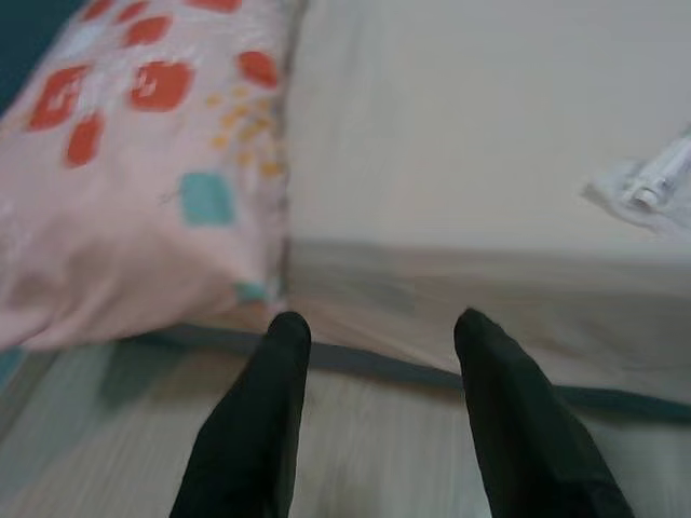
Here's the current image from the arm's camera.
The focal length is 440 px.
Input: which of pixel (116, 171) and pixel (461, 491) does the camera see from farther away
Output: Pixel (461, 491) is deeper.
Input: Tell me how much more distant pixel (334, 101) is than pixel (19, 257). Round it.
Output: About 18 centimeters.
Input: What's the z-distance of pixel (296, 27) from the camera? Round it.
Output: 72 centimeters, roughly.
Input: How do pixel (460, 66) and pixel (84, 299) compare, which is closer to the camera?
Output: Pixel (84, 299) is nearer the lens.
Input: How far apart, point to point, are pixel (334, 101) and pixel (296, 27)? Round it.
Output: About 22 centimeters apart.
